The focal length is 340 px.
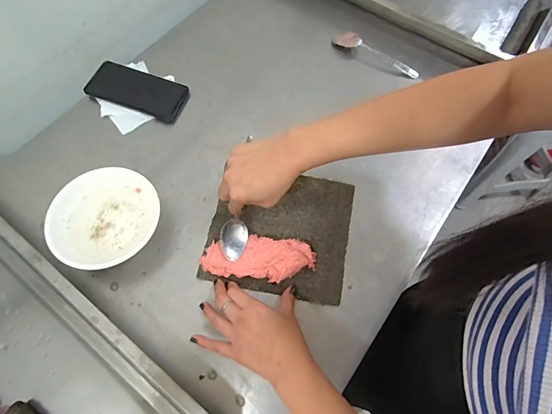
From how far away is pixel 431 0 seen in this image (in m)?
0.834

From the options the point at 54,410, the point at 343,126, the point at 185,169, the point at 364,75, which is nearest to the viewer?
the point at 343,126

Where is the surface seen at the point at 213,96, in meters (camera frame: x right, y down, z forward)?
(-0.108, -0.192, 0.600)

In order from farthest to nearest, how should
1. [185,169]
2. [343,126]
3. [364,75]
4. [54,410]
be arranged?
[364,75] > [185,169] > [54,410] > [343,126]

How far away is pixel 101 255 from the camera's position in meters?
0.464

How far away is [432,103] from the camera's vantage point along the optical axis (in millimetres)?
324

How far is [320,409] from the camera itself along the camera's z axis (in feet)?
1.043

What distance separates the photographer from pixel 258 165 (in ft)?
1.260

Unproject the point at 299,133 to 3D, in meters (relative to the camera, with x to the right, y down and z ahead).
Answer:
(0.025, -0.080, 0.375)

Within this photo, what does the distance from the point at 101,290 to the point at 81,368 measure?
3.76 inches

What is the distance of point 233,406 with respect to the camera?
41.1cm

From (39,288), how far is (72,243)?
7.5 centimetres

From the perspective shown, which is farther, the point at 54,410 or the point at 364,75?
the point at 364,75

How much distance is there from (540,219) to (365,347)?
315 millimetres

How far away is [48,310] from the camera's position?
45.2 cm

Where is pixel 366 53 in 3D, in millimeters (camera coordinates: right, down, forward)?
(168, -287, 641)

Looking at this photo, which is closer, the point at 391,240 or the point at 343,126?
the point at 343,126

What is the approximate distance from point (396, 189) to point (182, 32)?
0.500 m

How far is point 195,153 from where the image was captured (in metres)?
0.560

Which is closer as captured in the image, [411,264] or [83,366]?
[83,366]

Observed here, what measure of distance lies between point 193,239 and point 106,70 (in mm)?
354

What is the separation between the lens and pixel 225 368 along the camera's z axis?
0.428 metres

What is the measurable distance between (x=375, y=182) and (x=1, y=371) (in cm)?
56.1
